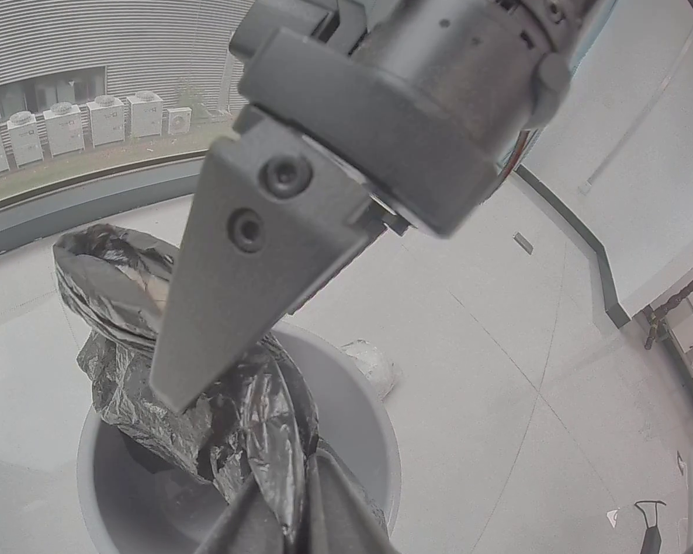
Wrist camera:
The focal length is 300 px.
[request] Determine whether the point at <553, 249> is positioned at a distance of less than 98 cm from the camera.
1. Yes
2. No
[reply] 2
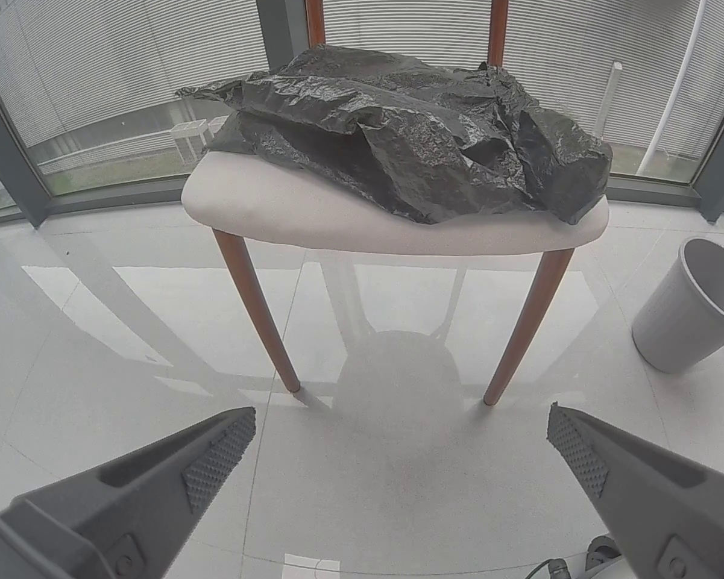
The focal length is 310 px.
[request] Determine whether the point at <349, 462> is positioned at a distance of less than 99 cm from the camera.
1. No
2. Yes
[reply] 2
